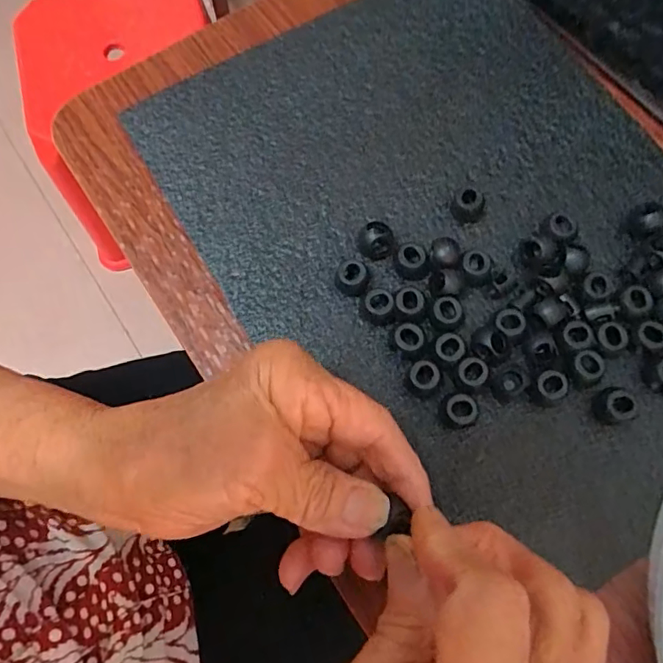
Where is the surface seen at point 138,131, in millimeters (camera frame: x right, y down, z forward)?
(-110, -114, 298)

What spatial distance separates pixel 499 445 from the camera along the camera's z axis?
24.5 centimetres

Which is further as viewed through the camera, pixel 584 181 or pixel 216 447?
pixel 584 181

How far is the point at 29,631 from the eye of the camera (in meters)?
0.23

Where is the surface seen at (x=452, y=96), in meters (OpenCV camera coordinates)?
(0.071, -0.138, 0.307)

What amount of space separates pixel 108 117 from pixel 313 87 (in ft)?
0.40

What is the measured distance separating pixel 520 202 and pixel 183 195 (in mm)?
185

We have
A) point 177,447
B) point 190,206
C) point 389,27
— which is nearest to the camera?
point 177,447

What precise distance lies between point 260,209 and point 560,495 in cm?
20.6

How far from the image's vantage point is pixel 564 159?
29.5 cm

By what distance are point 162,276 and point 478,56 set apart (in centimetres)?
23.0

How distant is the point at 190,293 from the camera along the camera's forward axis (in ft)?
0.92

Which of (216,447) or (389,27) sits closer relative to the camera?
(216,447)

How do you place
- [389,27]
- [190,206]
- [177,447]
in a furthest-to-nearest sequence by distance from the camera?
[389,27] → [190,206] → [177,447]

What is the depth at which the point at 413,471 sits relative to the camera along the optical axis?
0.633ft

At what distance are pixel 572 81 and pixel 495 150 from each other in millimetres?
71

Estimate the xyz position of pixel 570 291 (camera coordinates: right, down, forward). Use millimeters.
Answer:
(118, -20, 257)

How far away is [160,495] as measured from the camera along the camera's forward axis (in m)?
0.17

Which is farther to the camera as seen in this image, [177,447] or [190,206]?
[190,206]

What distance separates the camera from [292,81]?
1.013ft

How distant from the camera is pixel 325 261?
0.28m

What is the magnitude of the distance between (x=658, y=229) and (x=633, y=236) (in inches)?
0.43

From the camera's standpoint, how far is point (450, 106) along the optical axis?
0.30 m
